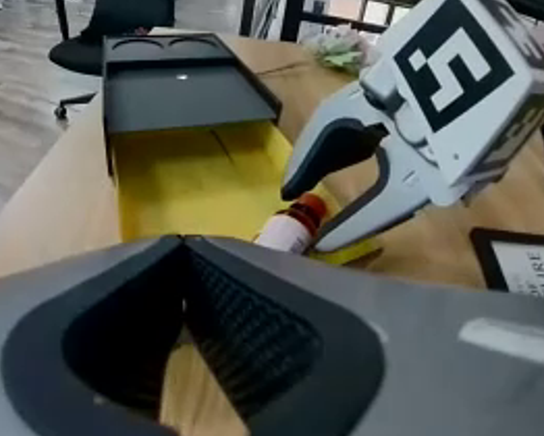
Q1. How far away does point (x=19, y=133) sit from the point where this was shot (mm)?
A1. Approx. 1330 mm

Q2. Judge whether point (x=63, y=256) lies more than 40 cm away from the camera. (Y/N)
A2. N

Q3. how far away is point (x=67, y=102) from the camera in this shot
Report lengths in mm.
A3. Approx. 1440 mm

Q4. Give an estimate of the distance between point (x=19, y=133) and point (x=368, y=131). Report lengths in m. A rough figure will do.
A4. Approx. 1.84 m

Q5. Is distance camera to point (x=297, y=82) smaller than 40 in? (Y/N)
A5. Y

